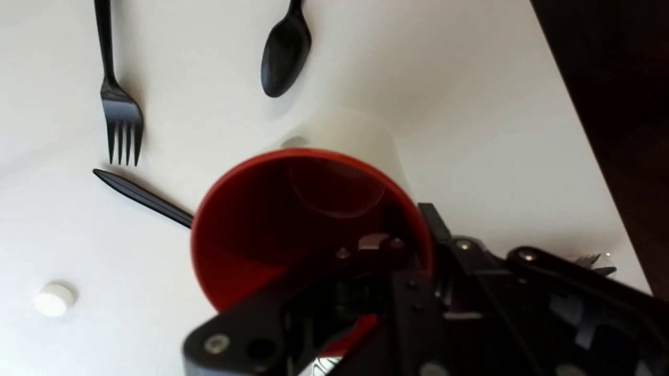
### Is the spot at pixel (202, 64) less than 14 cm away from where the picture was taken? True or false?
false

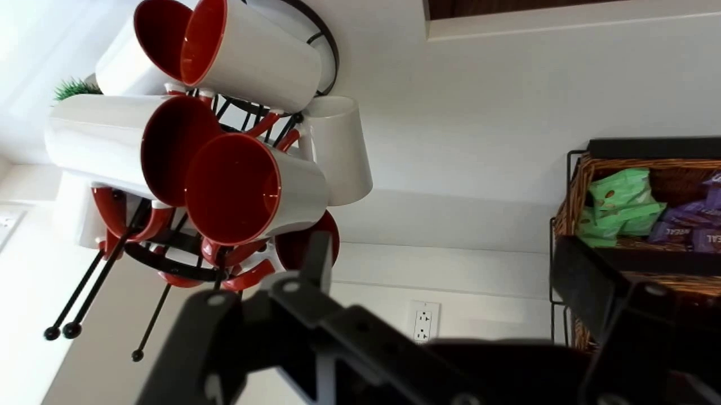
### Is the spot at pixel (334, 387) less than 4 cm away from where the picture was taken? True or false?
false

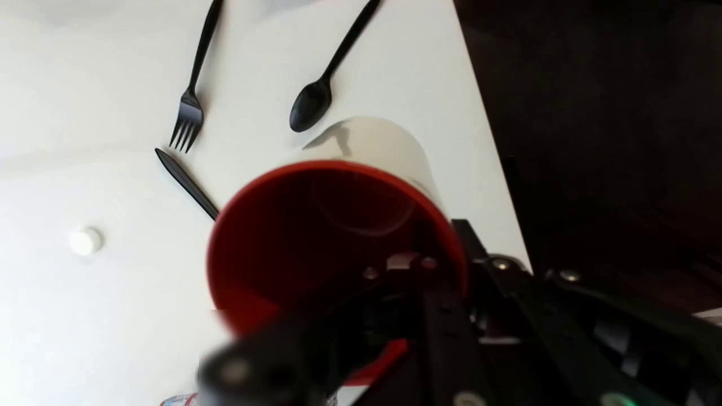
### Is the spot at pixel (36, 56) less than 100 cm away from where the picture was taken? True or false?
true

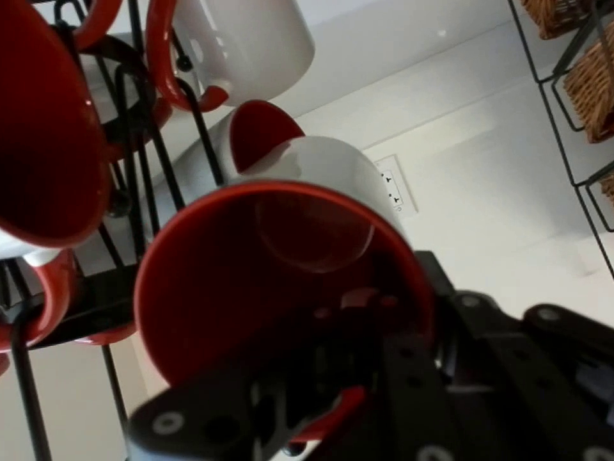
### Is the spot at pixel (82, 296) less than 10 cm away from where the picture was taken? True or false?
false

